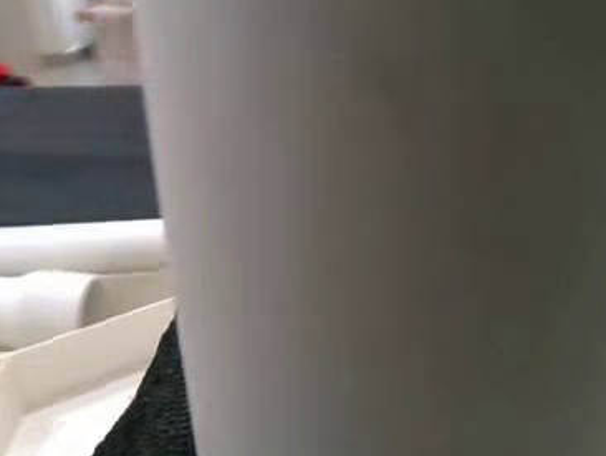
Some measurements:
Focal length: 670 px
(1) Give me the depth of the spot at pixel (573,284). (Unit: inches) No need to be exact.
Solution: 2in
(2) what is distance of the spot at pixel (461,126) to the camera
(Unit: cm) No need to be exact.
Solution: 4cm
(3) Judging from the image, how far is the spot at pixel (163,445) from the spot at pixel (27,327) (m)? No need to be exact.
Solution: 0.26m
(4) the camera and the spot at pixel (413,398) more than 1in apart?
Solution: yep
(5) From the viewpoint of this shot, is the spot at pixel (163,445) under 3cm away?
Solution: nope
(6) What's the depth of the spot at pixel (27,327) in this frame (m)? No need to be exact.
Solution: 0.30m
